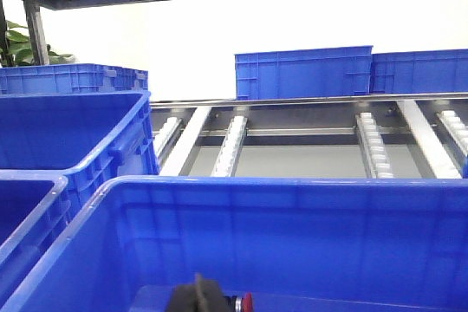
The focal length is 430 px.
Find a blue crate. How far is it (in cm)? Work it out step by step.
Position in the image: (334, 71)
Endpoints: (236, 76), (369, 70)
Apparent size = √((369 - 236)² + (76 - 70)²) = 133 px
Real size ≈ 41.4 cm
Depth = focal length × real size / apparent size = 430 × 41.4 / 133 = 133.8 cm
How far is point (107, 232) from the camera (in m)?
0.470
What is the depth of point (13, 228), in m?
0.561
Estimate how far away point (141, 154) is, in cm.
74.1
